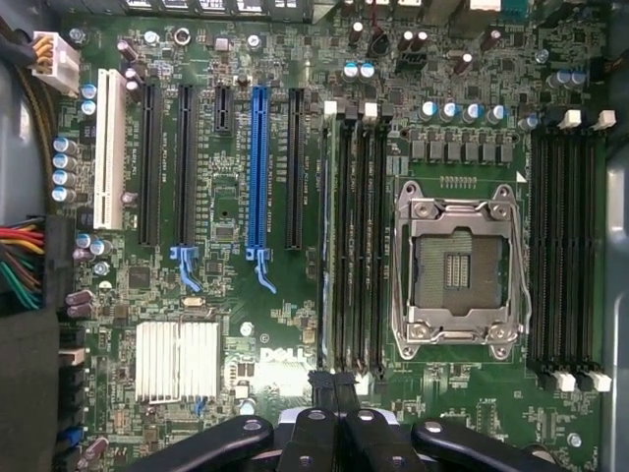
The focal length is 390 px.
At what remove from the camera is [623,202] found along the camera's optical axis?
0.225m

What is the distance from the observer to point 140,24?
22.2 cm

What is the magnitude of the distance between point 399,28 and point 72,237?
0.732 feet

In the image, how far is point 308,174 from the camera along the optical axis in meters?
0.225

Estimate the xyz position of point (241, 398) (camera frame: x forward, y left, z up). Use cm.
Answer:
(22.2, 4.2, -9.1)

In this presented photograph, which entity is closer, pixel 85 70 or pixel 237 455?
pixel 237 455

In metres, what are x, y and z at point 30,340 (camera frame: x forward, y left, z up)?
(0.176, 0.130, -0.046)

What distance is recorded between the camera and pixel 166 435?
221 mm

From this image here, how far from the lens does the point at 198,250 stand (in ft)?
0.728

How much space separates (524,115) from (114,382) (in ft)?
0.941

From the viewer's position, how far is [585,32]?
234 mm

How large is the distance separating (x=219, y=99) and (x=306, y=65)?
55mm

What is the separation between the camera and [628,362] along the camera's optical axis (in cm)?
21.7

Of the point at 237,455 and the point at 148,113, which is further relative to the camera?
the point at 148,113

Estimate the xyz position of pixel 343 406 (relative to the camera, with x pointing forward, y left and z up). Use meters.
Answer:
(0.113, -0.009, -0.049)

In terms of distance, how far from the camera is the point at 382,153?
0.732 ft

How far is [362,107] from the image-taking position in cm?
22.3

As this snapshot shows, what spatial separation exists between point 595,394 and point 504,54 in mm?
213

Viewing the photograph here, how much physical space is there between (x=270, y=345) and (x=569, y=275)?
18.0cm

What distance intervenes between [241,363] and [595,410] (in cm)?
21.5
